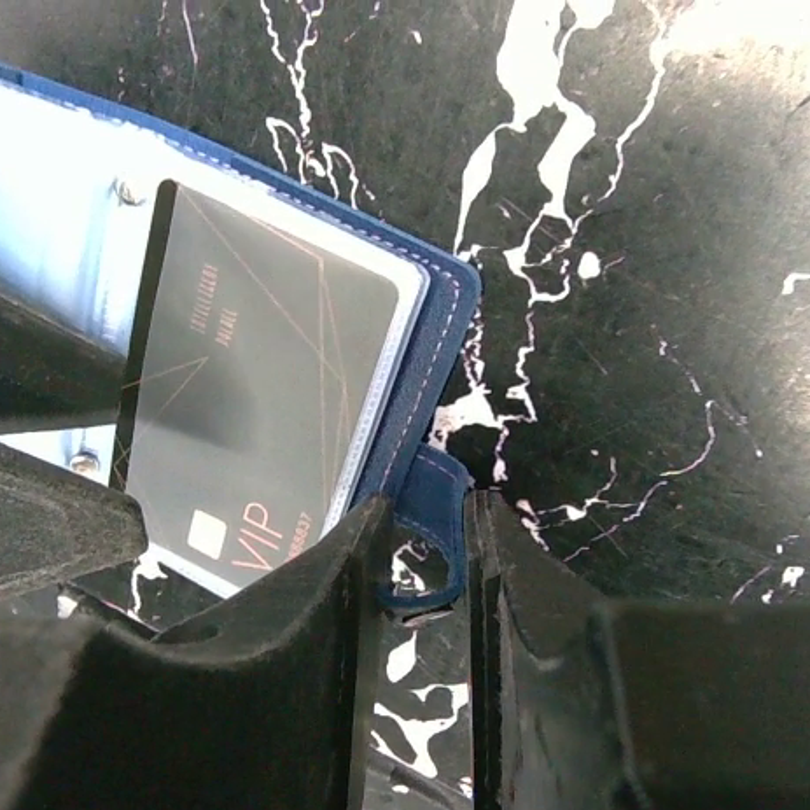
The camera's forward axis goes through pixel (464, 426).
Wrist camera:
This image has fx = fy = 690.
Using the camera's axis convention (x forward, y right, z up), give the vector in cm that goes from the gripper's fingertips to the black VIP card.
(-1.2, -3.3, 3.6)
